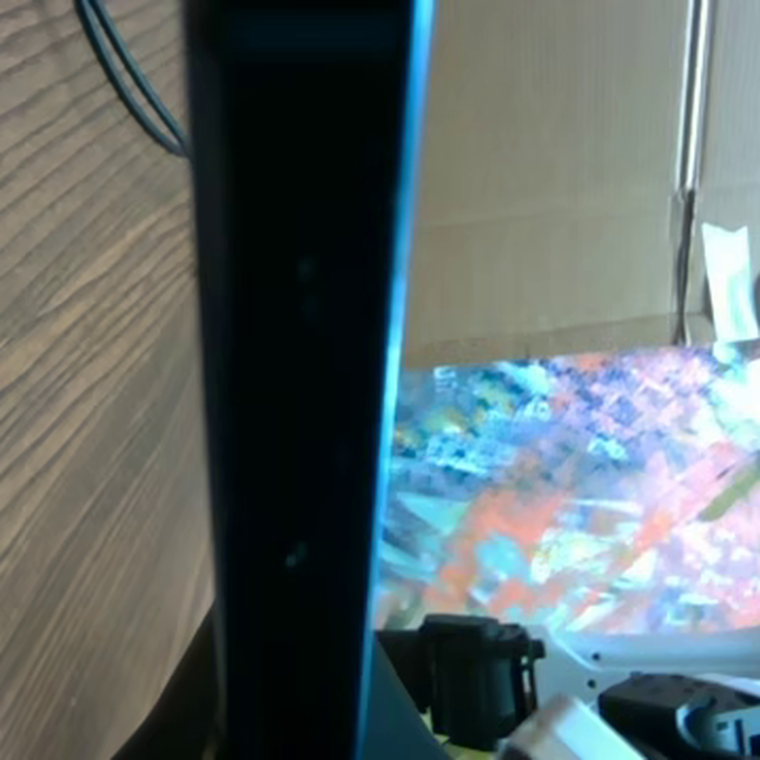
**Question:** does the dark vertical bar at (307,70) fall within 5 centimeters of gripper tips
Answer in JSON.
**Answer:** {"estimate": false}

